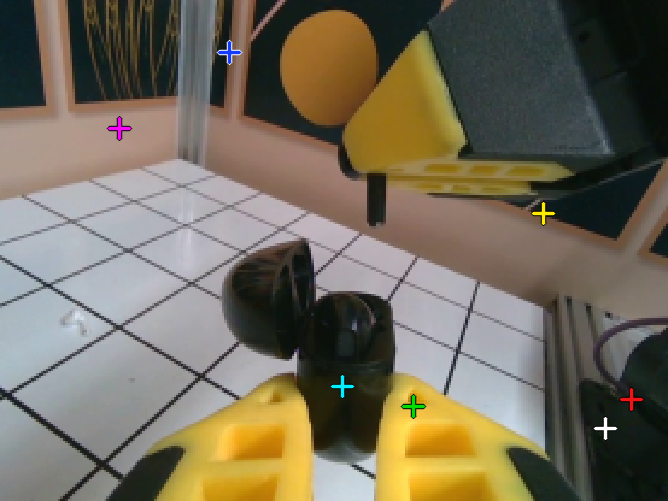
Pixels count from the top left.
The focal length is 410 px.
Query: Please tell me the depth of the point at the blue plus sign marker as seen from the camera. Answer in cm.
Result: Roughly 74 cm from the viewpoint.
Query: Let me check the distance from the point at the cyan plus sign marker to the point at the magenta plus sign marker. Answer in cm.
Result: 74 cm
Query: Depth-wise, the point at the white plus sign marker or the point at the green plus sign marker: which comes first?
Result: Should be the point at the green plus sign marker.
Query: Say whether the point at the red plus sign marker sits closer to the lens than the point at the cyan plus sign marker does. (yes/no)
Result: No
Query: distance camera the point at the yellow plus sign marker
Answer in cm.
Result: Close to 63 cm.
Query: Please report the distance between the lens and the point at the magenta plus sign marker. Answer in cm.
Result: 68 cm.
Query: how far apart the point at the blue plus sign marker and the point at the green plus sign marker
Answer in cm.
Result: Estimated: 80 cm.
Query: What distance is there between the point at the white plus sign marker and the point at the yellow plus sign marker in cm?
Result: Roughly 33 cm.
